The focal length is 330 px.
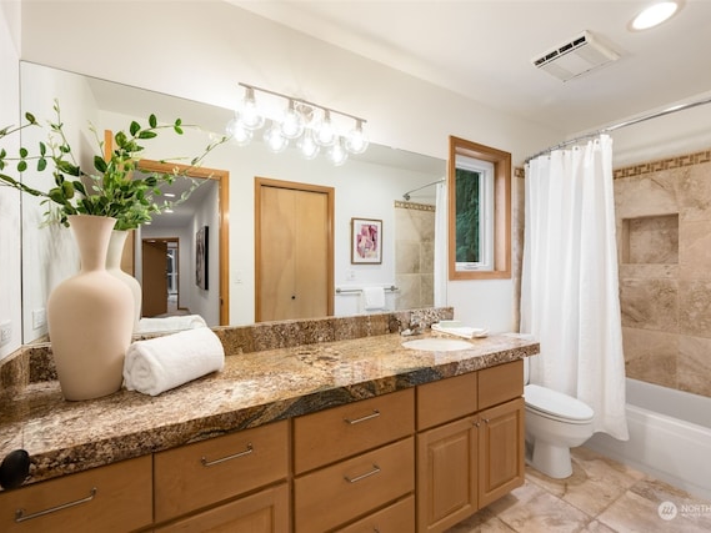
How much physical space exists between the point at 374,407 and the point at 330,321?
2.05ft

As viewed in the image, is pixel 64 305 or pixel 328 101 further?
pixel 328 101

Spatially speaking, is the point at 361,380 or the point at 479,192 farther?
the point at 479,192

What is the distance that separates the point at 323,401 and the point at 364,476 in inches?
13.7

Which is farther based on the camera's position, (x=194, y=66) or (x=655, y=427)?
(x=655, y=427)

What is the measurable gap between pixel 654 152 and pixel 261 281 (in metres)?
3.00

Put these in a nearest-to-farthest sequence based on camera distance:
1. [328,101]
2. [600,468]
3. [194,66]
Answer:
[194,66] < [328,101] < [600,468]

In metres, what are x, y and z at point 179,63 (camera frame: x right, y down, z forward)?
(-0.74, -0.86, 1.36)

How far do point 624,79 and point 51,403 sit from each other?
3222 mm

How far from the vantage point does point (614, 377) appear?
2021 mm

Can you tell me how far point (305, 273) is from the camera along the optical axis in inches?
65.8

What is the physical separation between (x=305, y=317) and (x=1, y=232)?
3.66 ft

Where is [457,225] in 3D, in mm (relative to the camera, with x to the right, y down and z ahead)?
(751, -303, 2402)

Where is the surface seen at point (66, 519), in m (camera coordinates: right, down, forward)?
(-0.62, 0.55, 0.69)

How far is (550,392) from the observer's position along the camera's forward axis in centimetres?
211

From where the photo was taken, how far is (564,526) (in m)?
1.58

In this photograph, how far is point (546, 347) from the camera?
7.68ft

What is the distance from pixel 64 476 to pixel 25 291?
0.68 metres

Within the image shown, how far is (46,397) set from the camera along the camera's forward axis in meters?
0.95

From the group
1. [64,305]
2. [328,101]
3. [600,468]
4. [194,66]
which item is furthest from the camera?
[600,468]

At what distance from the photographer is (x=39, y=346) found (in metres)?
1.08

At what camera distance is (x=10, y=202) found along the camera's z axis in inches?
38.8

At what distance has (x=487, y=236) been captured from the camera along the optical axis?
258 cm
